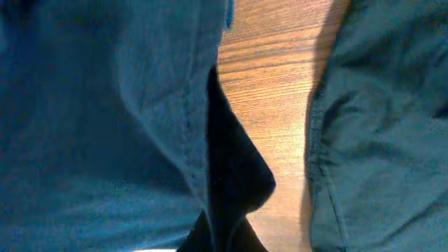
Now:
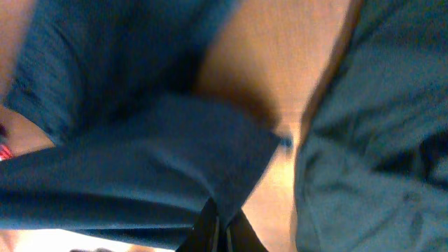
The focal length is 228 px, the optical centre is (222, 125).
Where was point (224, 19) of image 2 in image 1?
out of view
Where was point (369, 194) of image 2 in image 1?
[421, 158]
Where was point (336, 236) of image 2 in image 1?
[366, 222]
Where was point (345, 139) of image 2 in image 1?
[389, 69]
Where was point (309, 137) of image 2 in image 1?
[329, 72]
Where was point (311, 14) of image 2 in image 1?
out of view
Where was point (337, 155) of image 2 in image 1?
[374, 96]
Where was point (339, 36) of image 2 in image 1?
out of view
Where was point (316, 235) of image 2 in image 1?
[338, 222]
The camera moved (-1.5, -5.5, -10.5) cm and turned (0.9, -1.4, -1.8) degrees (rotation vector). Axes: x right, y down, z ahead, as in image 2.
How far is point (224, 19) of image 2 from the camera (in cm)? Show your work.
In image 1: out of view, so can't triangulate
Estimated depth ≈ 29.5 cm
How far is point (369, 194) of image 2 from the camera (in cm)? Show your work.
In image 1: (421, 158)
Lens distortion: small
Without the rotation = (421, 158) rotated by (-0.9, 1.4, 1.8) degrees = (430, 169)
Shift in x = 430 - 369 = 61 px
Pixels from centre = 430 - 222 = 208 px
Depth = (focal length × move right - pixels from centre × move ahead) / shift = (228 × (-1.5) - 208 × (-10.5)) / 61 = (-342 - (-2184)) / 61 = 1842 / 61 = 30.2 cm
